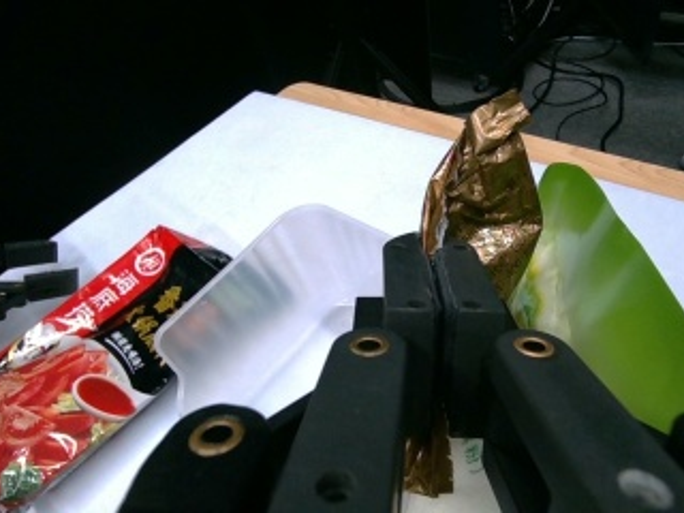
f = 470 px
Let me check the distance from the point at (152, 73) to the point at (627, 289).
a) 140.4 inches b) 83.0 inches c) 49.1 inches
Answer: c
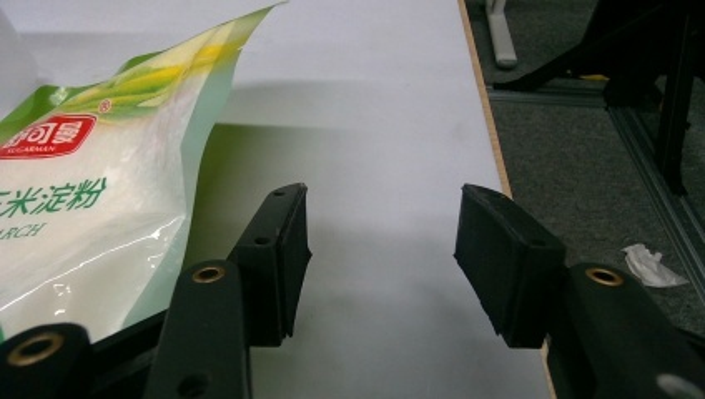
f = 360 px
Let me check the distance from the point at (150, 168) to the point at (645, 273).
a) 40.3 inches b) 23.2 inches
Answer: a
